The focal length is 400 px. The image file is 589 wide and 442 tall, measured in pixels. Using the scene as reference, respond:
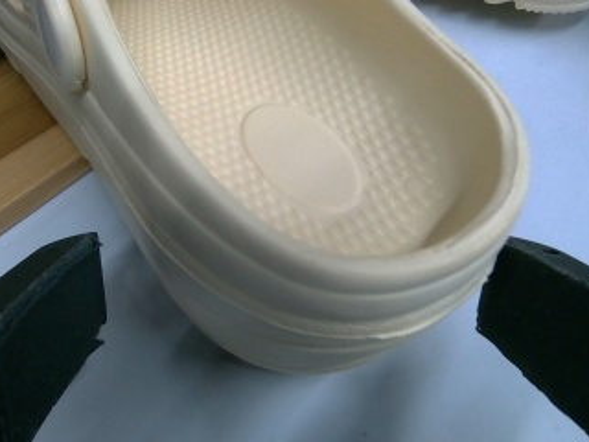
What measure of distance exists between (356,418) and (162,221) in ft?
0.262

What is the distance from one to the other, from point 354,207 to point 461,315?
2.09 inches

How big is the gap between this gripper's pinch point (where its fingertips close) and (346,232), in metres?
0.017

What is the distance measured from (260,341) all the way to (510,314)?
51 mm

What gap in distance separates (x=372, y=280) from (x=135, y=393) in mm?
80

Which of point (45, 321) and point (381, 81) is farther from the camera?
point (381, 81)

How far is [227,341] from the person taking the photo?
84mm

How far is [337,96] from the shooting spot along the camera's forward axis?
0.143 meters

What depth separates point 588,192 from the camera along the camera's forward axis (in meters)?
0.165

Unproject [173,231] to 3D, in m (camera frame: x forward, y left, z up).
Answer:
(0.071, 0.022, -0.002)

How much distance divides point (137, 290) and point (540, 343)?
0.106m

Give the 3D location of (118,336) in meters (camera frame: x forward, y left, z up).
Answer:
(0.116, 0.053, -0.035)

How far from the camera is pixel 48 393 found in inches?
2.50

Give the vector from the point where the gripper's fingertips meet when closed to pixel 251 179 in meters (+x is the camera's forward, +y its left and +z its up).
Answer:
(0.005, 0.012, 0.020)

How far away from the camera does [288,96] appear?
0.147 metres

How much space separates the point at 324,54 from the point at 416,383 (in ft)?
0.378

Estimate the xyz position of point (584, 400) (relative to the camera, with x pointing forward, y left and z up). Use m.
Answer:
(0.073, -0.049, -0.031)

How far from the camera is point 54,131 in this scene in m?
0.144

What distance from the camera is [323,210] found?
4.44 inches

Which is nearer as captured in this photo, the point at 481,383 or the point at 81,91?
the point at 81,91

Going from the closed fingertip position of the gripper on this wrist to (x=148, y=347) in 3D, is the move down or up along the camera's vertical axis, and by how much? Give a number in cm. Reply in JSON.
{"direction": "down", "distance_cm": 3.0}

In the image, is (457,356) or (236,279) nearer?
(236,279)

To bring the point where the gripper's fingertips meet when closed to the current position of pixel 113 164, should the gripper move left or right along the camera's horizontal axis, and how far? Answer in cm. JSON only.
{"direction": "left", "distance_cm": 3.5}

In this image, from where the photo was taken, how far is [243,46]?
6.14 inches

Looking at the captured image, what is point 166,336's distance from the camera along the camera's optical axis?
11.8 centimetres
